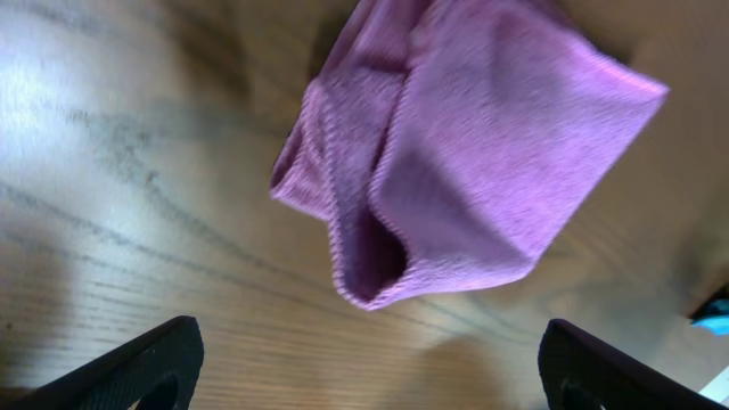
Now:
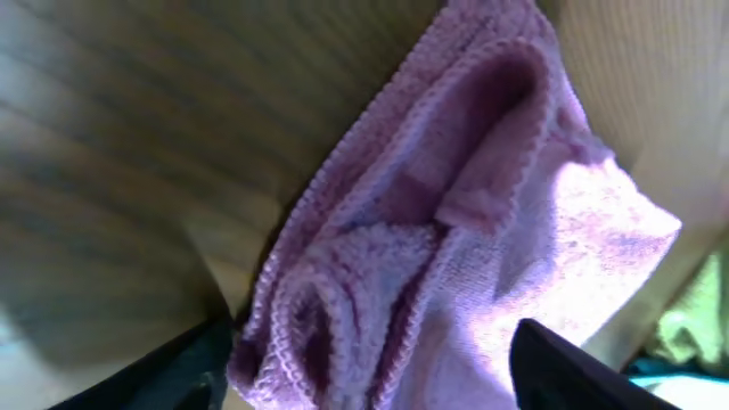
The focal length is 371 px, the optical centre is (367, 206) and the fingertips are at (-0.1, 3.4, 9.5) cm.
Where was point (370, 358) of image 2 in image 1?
[362, 140]
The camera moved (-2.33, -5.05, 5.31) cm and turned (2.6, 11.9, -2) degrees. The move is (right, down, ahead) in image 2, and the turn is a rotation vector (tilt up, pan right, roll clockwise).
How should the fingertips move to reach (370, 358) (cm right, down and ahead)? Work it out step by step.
Same point in image 1: (362, 140)
Lens distortion: small
With the camera's turn undone = (362, 140) rotated by (-2.6, -11.9, 2) degrees = (286, 154)
Disparity in y = 154 - 358 = -204 px
Pixels from centre = 154 - 206 = -52 px
Depth = (focal length * move down - pixels from centre * move ahead) / disparity = (371 * (-5.05) - (-52) * 5.31) / (-204) = (-1873.55 - (-276.12)) / (-204) = -1597.43 / (-204) = 7.8 cm
Right of the camera = (x - centre x) * depth / focal length = (370 - 367) * 7.8 / 371 = 0.1 cm
Down from the camera = (y - centre y) * depth / focal length = (358 - 206) * 7.8 / 371 = 3.2 cm
From the fingertips = (right, down, depth) - fingertips = (0.1, 3.2, 7.8) - (-0.1, 3.4, 9.5) = (0.2, -0.2, -1.7) cm
If I closed now, would that point be between the fingertips? yes
